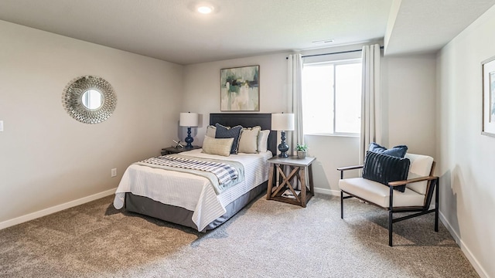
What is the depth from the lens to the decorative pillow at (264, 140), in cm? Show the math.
Edge pixels: (264, 129), (261, 152)
Real size parallel to the image plane ~ 38.3 cm
Size in pixels = sqrt((264 - 261)**2 + (152 - 129)**2) = 23 px
Focal length ~ 250 px
Distance from the camera = focal length * real size / size in pixels = 250 * 38.3 / 23 = 416.3 cm
